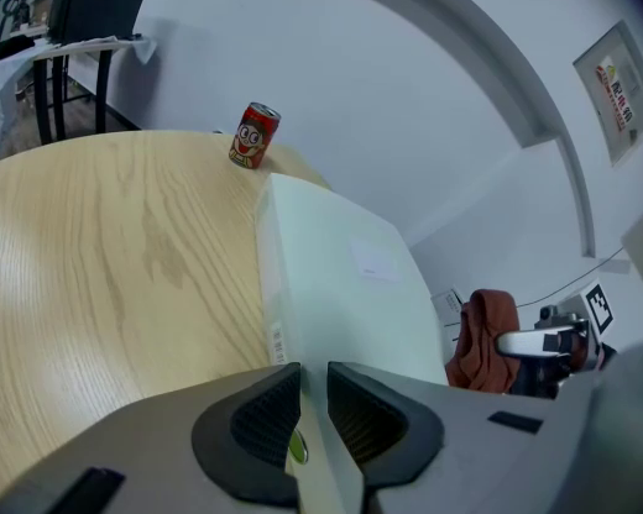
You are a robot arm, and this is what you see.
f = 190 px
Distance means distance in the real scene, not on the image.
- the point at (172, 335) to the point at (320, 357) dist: 111 mm
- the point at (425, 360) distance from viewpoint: 156 mm
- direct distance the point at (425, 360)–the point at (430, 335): 38 mm
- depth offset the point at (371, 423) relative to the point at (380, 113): -591 mm
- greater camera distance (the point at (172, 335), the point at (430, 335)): the point at (430, 335)
